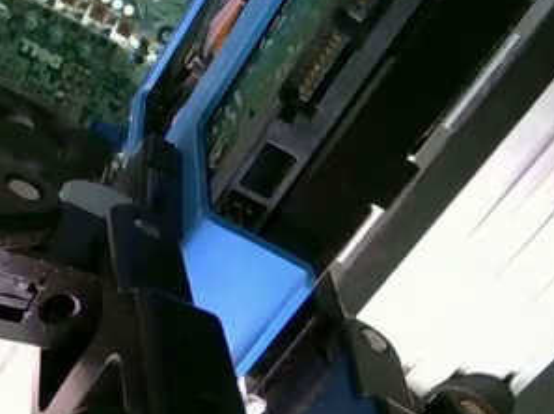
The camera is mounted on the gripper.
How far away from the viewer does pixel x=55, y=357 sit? about 10.8cm
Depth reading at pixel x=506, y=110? about 31.9cm
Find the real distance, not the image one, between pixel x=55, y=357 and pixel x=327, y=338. about 4.8cm
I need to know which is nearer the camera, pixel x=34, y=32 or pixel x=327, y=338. pixel x=327, y=338
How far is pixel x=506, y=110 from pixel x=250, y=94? about 19.9cm
